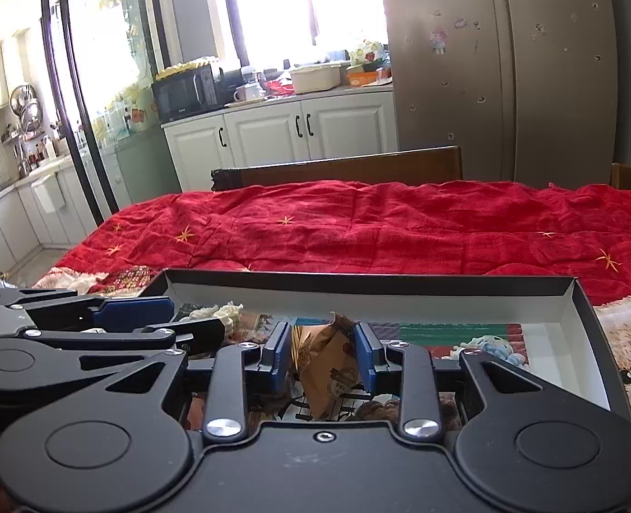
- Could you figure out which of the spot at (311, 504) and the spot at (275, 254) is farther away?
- The spot at (275, 254) is further away.
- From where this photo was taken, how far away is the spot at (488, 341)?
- Close to 17.4 centimetres.
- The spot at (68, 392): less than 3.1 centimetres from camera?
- No.
